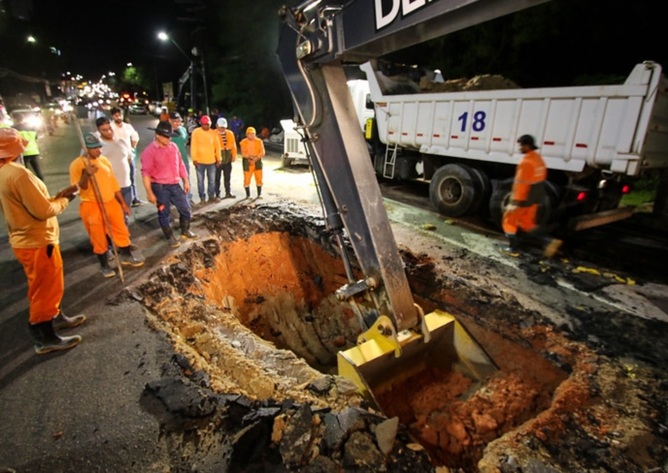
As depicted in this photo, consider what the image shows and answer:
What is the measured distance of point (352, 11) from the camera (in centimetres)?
234

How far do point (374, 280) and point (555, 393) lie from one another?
2.00 meters

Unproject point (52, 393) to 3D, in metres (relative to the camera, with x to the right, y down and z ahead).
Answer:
(-2.18, 1.22, 2.81)

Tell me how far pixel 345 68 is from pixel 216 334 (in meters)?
14.9

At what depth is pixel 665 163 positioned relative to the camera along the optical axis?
576 centimetres

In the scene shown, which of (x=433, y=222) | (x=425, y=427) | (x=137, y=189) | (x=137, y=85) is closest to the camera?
(x=425, y=427)

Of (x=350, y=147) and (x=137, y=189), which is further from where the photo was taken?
(x=137, y=189)

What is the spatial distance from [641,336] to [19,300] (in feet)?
22.4

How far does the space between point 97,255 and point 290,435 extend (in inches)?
157

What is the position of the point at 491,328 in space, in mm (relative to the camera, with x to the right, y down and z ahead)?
(1877, 1094, 4324)

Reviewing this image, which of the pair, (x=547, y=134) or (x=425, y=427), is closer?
(x=425, y=427)

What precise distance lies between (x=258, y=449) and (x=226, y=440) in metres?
0.24

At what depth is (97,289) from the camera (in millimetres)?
4301

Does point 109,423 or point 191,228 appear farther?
point 191,228

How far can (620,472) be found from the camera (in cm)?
250

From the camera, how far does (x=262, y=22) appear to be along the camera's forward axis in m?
21.8

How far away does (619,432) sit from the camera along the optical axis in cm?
279

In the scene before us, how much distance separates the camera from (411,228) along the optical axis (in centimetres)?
693

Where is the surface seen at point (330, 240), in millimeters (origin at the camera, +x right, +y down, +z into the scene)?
(-61, 68, 6223)

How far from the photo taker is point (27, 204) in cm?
300

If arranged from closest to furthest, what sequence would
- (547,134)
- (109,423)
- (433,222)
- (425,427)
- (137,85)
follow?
(109,423), (425,427), (547,134), (433,222), (137,85)

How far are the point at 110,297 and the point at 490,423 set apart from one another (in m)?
4.12

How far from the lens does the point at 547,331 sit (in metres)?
4.03
